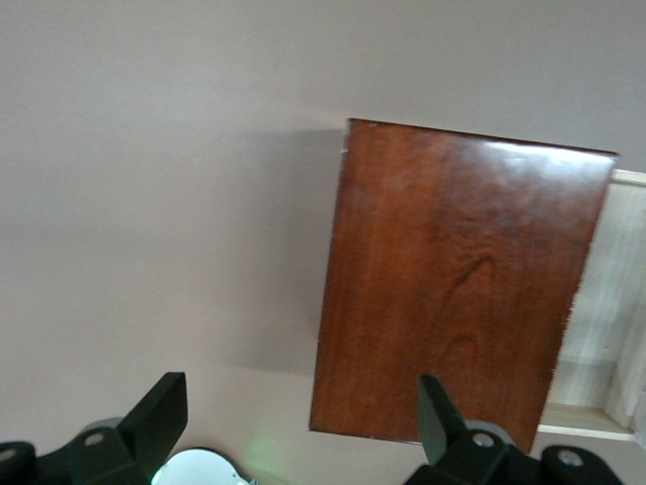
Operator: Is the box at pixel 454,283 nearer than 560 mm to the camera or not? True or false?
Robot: True
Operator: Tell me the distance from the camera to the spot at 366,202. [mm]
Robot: In camera coordinates, the spot at 366,202 has a depth of 384 mm.
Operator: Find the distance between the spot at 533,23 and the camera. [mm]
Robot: From the viewpoint of this photo, the spot at 533,23 is 531 mm away.
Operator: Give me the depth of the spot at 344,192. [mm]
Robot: The z-distance from the camera to the spot at 344,192 is 382 mm.
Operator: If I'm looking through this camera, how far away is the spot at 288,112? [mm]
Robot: The spot at 288,112 appears at a camera distance of 570 mm.
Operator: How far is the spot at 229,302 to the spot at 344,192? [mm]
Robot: The spot at 229,302 and the spot at 344,192 sit about 346 mm from each other.
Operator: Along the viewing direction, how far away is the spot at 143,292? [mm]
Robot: Judging by eye, the spot at 143,292 is 644 mm from the camera.
